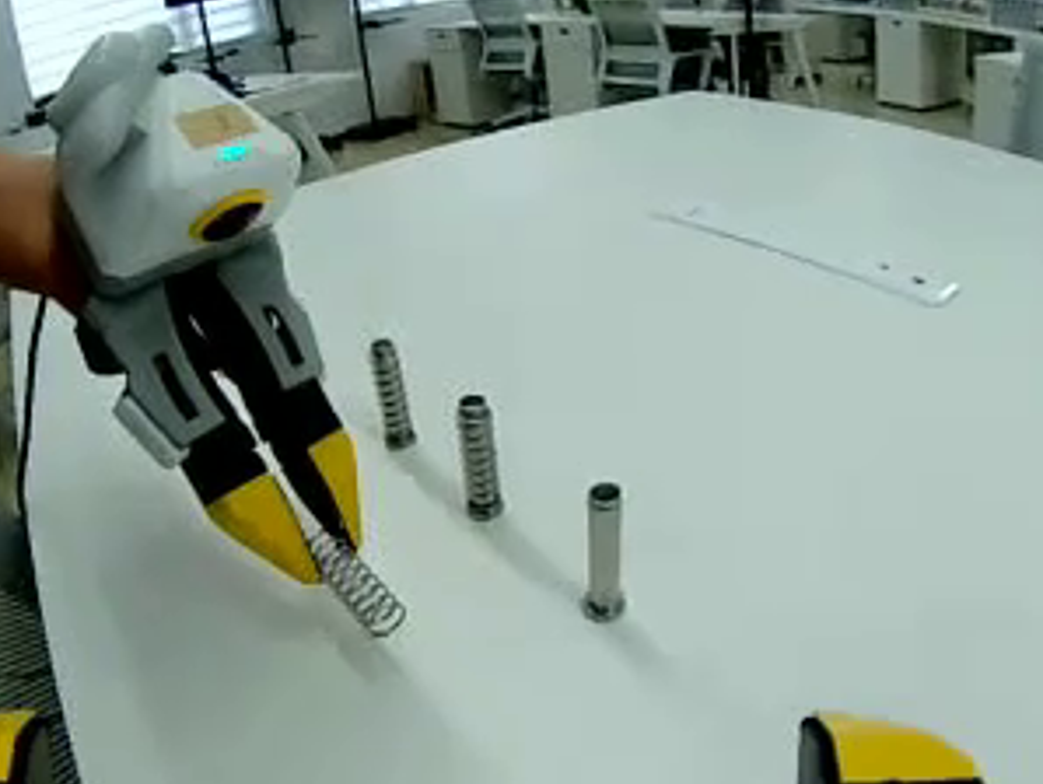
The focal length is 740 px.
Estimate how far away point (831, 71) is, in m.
5.49
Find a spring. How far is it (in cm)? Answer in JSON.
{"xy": [348, 575], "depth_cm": 27.0}
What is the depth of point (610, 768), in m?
0.22
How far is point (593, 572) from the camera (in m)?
0.27
